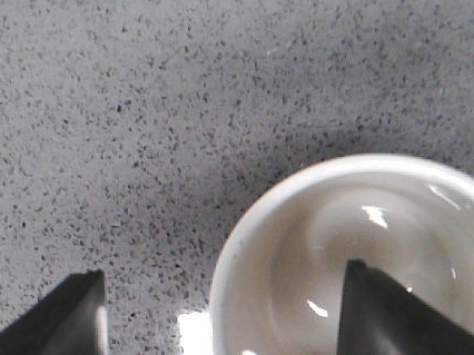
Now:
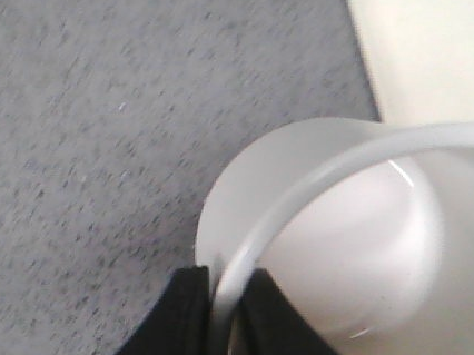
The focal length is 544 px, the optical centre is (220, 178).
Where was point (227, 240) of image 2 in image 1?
moved
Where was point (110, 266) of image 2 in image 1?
[159, 70]
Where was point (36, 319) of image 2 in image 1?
[65, 124]
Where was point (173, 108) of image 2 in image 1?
out of view
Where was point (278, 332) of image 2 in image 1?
on the gripper
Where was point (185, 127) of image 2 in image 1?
out of view
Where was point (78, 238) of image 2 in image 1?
[123, 32]
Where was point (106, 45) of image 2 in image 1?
out of view
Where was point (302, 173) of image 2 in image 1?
moved
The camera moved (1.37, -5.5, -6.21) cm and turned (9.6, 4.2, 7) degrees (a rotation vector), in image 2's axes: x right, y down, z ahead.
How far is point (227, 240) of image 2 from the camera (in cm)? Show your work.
Match in image 1: it moved, so can't triangulate
Depth by eye ≈ 10.7 cm
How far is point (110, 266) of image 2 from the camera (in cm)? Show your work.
Match in image 1: (159, 70)
Lens distortion: small
Without the rotation = (159, 70) rotated by (-9.6, -4.2, -7) degrees = (113, 172)
Parallax in y = 172 - 266 = -94 px
Pixels from centre = 172 - 178 = -6 px
Depth = (focal length × move down - pixels from centre × move ahead) / parallax = (544 × (-5.5) - (-6) × (-6.21)) / (-94) = (-2992 - 37.26) / (-94) = -3029.26 / (-94) = 32.2 cm
